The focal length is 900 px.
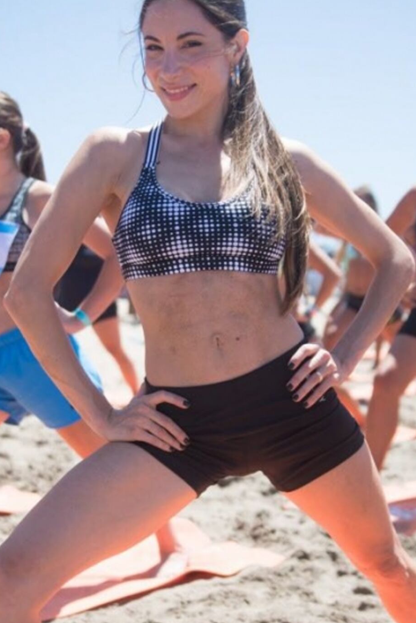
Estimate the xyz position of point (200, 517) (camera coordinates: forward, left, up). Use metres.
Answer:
(5.19, 0.04, -1.20)

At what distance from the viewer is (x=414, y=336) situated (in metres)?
5.07

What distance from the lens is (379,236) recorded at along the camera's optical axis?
8.27 ft

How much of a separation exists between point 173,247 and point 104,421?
463 millimetres

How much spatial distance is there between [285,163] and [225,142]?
0.17m

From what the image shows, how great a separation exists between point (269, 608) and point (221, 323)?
202 centimetres

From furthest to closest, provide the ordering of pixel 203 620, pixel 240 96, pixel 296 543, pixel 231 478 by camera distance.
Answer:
pixel 231 478, pixel 296 543, pixel 203 620, pixel 240 96

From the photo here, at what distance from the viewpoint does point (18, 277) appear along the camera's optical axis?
2166 millimetres

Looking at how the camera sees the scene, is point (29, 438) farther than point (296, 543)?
Yes

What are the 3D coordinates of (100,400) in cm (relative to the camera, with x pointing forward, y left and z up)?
(224, 27, -22)

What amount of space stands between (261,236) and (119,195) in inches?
14.7

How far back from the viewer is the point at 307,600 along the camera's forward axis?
12.8ft

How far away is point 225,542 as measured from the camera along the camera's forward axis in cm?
467

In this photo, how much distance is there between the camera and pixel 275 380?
226 cm

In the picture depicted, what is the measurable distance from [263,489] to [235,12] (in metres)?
3.97

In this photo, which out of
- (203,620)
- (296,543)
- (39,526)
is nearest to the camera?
(39,526)

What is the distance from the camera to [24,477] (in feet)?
19.9

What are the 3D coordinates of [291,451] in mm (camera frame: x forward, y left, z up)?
(2271, -213, -357)

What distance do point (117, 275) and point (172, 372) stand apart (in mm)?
1553

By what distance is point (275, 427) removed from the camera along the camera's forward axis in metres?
2.24

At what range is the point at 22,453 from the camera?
21.8ft

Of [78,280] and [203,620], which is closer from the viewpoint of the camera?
[203,620]
